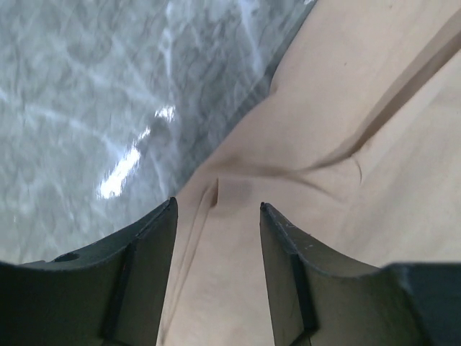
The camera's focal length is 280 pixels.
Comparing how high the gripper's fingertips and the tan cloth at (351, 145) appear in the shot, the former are lower.
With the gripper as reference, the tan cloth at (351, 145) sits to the right.
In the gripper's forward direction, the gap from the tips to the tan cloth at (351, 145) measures 6.6 centimeters.
